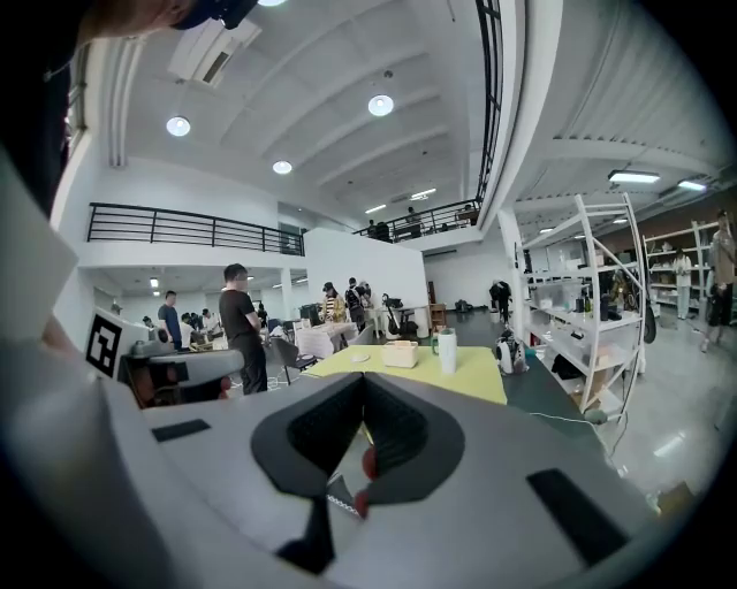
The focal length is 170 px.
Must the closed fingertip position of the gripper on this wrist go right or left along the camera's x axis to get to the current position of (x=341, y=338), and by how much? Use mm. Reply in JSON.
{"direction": "left", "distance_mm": 388}

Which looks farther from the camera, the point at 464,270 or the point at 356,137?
the point at 464,270

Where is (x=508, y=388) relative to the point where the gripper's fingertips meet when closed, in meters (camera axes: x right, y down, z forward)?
(1.586, 1.062, 1.328)

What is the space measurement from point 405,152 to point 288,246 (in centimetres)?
573.7

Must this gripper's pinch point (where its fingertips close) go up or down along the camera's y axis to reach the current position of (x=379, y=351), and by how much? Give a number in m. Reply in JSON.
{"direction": "down", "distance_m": 0.467}

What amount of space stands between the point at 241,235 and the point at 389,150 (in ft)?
19.028

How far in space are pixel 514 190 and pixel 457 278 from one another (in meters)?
4.617

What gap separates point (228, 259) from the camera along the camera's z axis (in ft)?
12.363

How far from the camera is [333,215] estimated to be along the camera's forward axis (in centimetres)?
806.7

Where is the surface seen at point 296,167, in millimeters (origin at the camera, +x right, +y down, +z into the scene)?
(-2697, -4702, 5696)

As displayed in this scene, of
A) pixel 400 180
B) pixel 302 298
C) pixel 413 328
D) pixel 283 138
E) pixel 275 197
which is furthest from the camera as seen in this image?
pixel 302 298

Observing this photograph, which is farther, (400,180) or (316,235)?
(400,180)

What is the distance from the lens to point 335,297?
11.208 ft

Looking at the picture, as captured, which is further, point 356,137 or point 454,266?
point 454,266

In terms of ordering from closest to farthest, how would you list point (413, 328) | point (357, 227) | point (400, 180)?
point (413, 328)
point (400, 180)
point (357, 227)

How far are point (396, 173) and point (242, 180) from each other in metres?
6.038

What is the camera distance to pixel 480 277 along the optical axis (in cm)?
572.5

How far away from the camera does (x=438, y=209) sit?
5.497 m

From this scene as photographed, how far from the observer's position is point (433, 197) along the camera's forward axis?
823.0cm

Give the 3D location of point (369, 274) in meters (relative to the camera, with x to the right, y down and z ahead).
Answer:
(0.093, -0.383, 4.896)

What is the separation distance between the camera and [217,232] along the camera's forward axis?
362.1 cm

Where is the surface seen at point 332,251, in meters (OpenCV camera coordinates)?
(-1.096, -1.192, 5.533)

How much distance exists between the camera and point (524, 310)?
2.375 meters

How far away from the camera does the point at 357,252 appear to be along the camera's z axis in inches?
199.16

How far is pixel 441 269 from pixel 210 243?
754.0 centimetres

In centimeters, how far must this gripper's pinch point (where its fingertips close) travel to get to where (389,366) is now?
104.9

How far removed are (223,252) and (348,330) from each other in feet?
12.516
